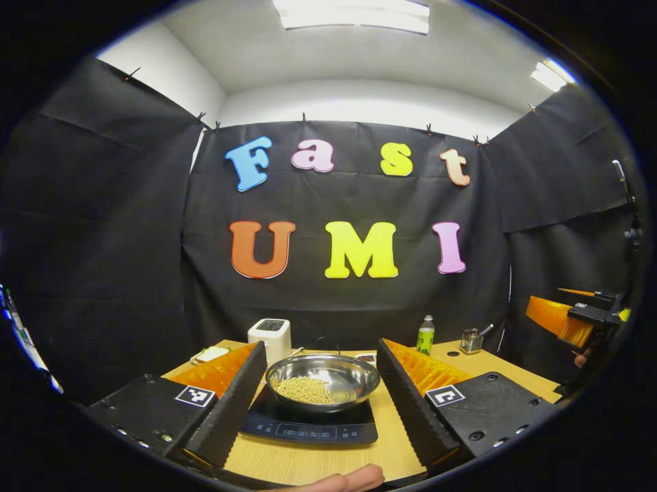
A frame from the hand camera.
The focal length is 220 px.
The camera is separated from the spot at (274, 288) by 0.960 m.
Of the pair the white toaster located at (269, 336) and the steel pot located at (323, 381), the one farther out is the white toaster.
Comparing the spot at (354, 257) with the green bottle located at (425, 335), the nearer to the camera is the green bottle located at (425, 335).
In camera coordinates, the spot at (268, 265) has a depth of 0.977 m.
Looking at the spot at (460, 225) and the spot at (323, 389), the one further back is the spot at (460, 225).
The distance between the camera and the spot at (332, 408) comes out to 0.289 m.
